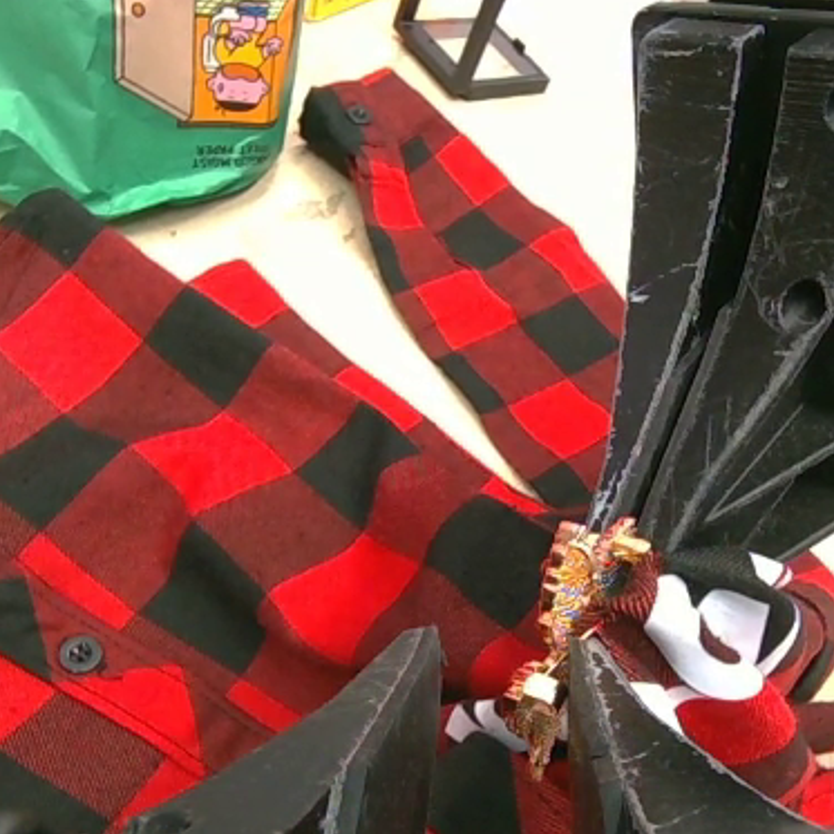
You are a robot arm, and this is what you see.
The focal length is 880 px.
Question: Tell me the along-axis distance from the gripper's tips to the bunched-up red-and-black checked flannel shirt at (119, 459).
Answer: 13.1 cm

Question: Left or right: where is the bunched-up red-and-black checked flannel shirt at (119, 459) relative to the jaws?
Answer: Left

